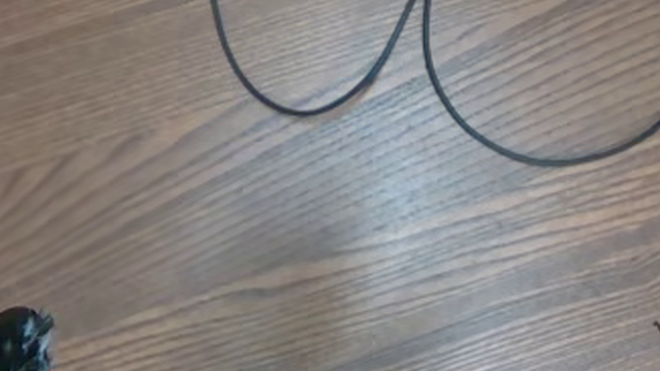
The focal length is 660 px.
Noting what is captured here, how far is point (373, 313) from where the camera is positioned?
18.02 inches

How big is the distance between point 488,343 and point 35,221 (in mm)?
322

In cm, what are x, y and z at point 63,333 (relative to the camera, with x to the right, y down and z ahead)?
(-17.7, 9.7, 46.4)

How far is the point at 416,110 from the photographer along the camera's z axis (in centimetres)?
46.9

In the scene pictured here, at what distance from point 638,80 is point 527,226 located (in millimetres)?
138

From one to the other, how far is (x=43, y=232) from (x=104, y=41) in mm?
140

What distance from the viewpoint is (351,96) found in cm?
46.4

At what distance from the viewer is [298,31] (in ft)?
1.565

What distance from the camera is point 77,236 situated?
0.469 meters

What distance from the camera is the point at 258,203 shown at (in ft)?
1.532

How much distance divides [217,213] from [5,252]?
0.146 metres

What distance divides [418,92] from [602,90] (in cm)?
13.6

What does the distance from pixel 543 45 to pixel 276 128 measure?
205 mm

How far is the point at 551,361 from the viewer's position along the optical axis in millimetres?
451

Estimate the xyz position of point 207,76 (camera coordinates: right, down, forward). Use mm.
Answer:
(-88, -80, 476)

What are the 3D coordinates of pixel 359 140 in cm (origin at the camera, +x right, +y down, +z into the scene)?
(2.1, -3.2, 46.8)

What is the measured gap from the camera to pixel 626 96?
0.464 m

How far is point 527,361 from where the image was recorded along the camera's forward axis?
17.77 inches
